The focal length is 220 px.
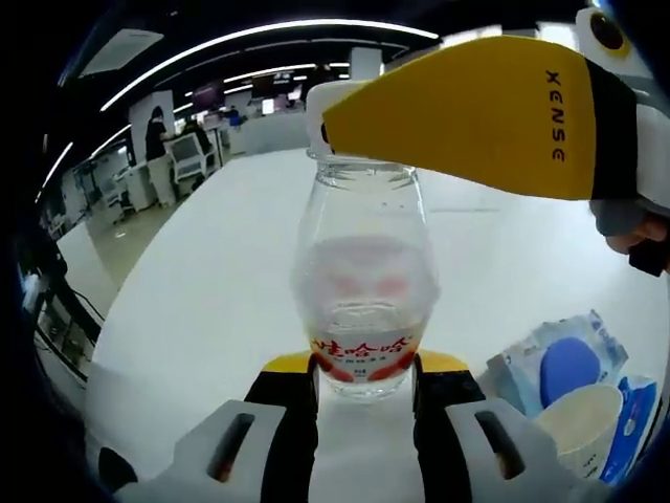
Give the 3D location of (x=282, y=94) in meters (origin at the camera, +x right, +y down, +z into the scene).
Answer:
(-1.021, -2.214, 2.296)

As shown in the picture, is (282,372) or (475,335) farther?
(475,335)

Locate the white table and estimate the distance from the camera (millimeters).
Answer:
(209, 304), 205 millimeters

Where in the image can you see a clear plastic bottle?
(364, 283)

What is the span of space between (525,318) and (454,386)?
0.196 meters

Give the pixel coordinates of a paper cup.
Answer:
(581, 414)

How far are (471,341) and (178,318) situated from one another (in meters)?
0.309

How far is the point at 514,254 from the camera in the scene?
282 mm

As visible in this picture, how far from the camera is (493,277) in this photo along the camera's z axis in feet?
0.802

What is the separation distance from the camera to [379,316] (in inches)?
2.97

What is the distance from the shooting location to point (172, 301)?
20.1 cm

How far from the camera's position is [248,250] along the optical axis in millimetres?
280

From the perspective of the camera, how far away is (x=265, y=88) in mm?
2166

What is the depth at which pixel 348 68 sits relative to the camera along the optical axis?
3884mm

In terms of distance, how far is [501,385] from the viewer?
0.130m

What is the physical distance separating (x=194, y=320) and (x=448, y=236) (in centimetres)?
35.2

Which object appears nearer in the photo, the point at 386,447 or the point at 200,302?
the point at 386,447

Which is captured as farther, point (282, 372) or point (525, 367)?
point (525, 367)

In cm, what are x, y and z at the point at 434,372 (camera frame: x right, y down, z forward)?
(3.2, 4.7, 8.0)

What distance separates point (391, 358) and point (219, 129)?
11.883 feet
